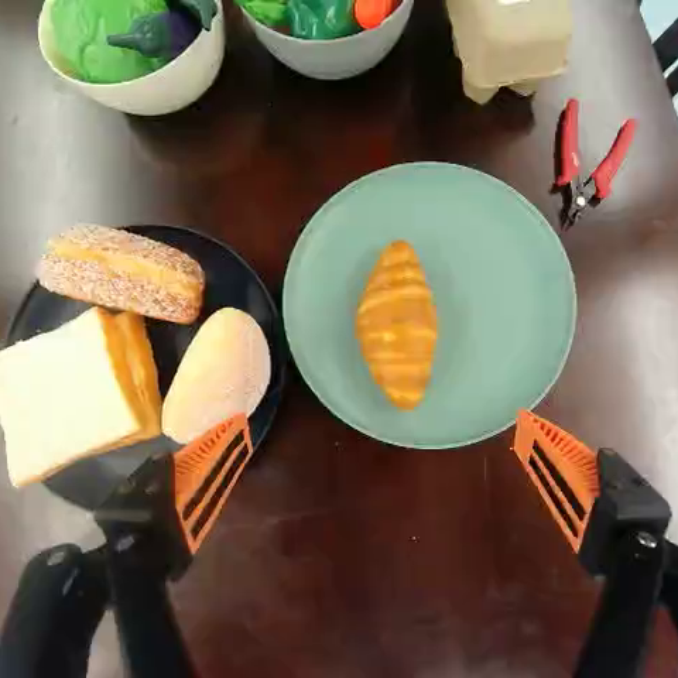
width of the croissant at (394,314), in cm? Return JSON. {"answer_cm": 6.5}
